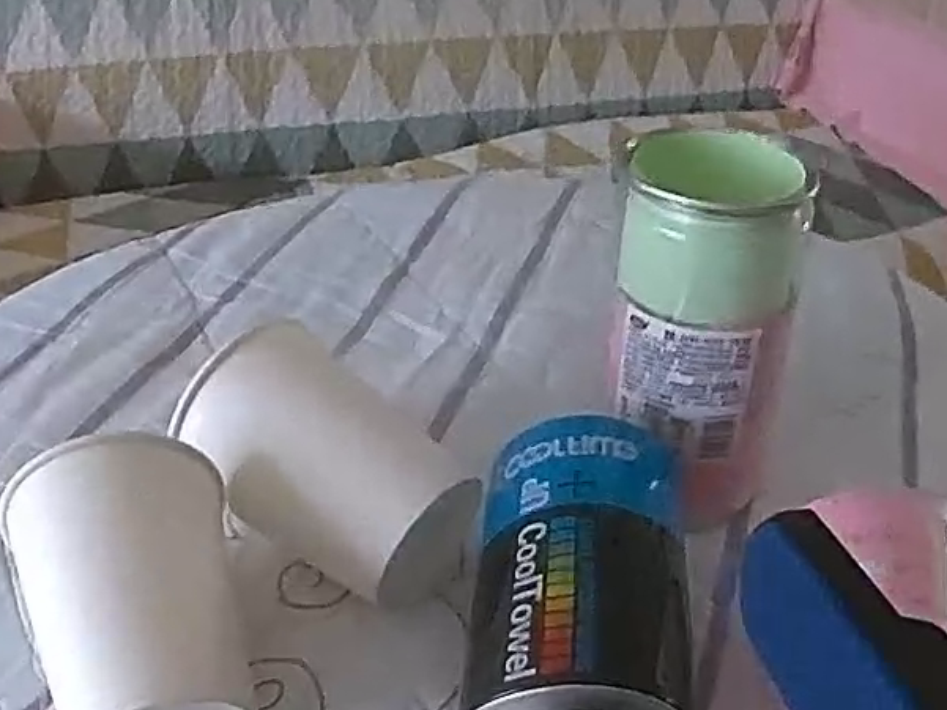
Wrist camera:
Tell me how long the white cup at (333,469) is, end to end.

About 105 millimetres.

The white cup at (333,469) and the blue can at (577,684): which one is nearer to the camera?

The blue can.

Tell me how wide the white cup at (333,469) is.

About 58 millimetres.

